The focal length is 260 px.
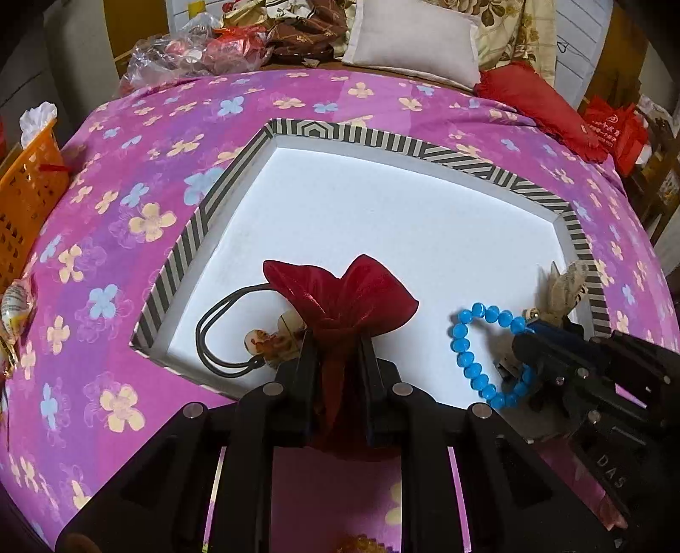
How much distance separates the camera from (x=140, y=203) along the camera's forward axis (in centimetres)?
20.4

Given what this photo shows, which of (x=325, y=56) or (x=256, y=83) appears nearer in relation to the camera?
(x=256, y=83)

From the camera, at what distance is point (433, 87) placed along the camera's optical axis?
1.267ft

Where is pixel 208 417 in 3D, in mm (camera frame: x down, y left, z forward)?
(43, 39, 65)

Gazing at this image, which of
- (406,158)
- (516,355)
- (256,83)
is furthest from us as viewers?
(256,83)

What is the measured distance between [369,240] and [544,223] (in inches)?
8.31

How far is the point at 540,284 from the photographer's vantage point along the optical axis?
181mm

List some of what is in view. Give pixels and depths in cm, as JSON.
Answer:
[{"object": "striped tray", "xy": [340, 129], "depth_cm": 21.3}, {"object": "pink floral bedspread", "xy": [127, 255], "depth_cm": 17.3}]

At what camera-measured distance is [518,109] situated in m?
0.41

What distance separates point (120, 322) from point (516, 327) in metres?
0.28

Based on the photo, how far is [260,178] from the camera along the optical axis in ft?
0.71

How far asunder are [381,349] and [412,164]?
173 millimetres

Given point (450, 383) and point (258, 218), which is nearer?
point (450, 383)

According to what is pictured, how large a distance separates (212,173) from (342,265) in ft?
0.50

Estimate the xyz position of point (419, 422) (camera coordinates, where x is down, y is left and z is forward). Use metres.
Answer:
(0.040, -0.023, 0.063)

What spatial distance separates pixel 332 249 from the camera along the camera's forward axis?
183mm

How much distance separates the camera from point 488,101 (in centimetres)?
36.7

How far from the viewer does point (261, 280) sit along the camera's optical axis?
0.17m
